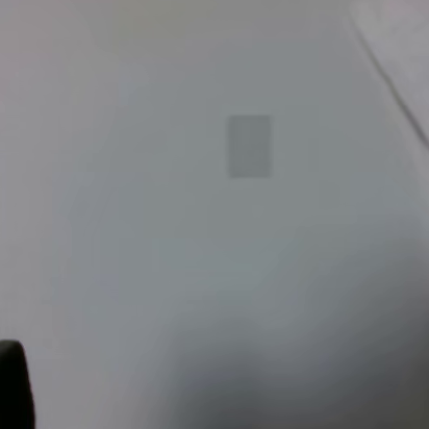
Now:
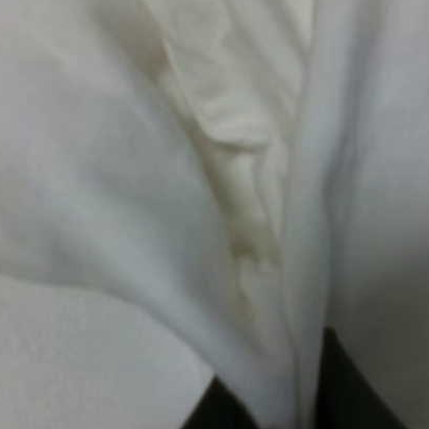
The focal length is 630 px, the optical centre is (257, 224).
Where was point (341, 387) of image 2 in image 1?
on the gripper
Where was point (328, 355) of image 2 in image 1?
on the gripper
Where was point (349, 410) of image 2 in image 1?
on the gripper
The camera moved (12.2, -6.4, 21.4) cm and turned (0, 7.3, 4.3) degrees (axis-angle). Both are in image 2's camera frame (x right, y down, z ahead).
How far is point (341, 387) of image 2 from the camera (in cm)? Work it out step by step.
In image 1: it moves with the camera, so can't triangulate
Depth ~ 9.8 cm
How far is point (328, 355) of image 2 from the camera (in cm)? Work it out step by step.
In image 1: it moves with the camera, so can't triangulate
Depth ~ 10.9 cm
